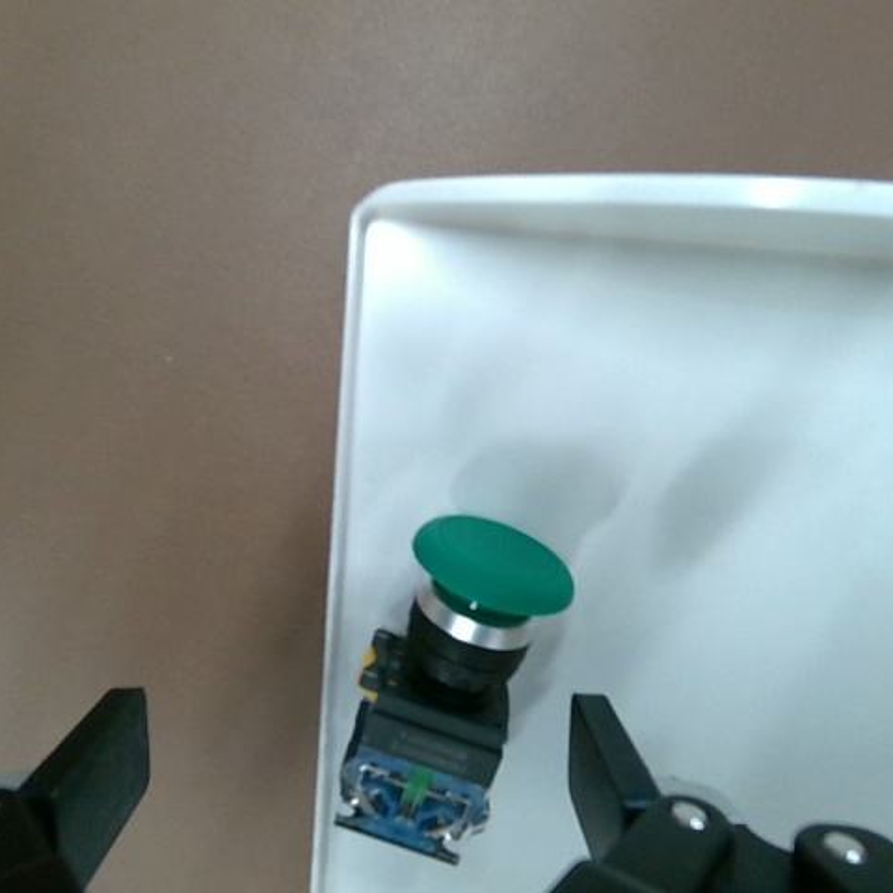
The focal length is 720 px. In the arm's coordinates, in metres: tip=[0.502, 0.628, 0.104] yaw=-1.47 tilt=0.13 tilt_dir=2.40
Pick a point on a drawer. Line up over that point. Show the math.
Drawer: pixel (356, 466)
Going straight down, the gripper lands at: (364, 710)
Offset right in the picture ≈ -0.005 m
Offset up in the picture ≈ 0.052 m
Picture right, in the arm's axes = (cos(yaw), sin(yaw)) = (cos(-1.47), sin(-1.47)) = (0.101, -0.995)
Picture up, in the arm's axes = (-sin(yaw), cos(yaw)) = (0.995, 0.101)
Move = offset right * picture right + offset up * picture up = -0.005 * (0.101, -0.995) + 0.052 * (0.995, 0.101) = (0.051, 0.010) m
Goal = tip + move = (0.502, 0.628) + (0.051, 0.010) = (0.553, 0.638) m
Distance to move = sqrt(0.051^2 + 0.010^2) = 0.052 m
Lined up before the move (within 0.02 m)? 0.052 >= 0.02, so no
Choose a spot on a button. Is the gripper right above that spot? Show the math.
Button: pixel (493, 562)
Going straight down, the gripper lands at: (364, 710)
Offset right in the picture ≈ 0.029 m
Offset up in the picture ≈ 0.034 m
Picture right, in the arm's axes = (cos(yaw), sin(yaw)) = (cos(-1.47), sin(-1.47)) = (0.101, -0.995)
Picture up, in the arm's axes = (-sin(yaw), cos(yaw)) = (0.995, 0.101)
Move = offset right * picture right + offset up * picture up = 0.029 * (0.101, -0.995) + 0.034 * (0.995, 0.101) = (0.037, -0.025) m
Goal = tip + move = (0.502, 0.628) + (0.037, -0.025) = (0.539, 0.603) m
Distance to move = sqrt(0.037^2 + (-0.025)^2) = 0.045 m
Lined up (within 0.02 m)? 0.045 >= 0.02, so no
